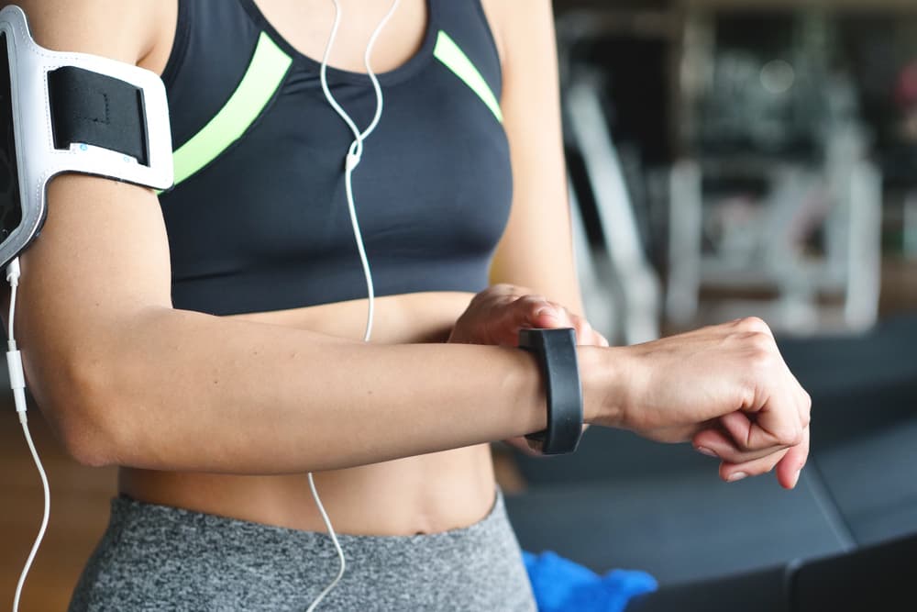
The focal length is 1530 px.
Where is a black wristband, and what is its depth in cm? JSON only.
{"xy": [557, 388], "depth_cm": 73.3}
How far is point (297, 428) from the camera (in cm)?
73.5
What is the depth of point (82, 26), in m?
0.77
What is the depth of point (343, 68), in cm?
93.5
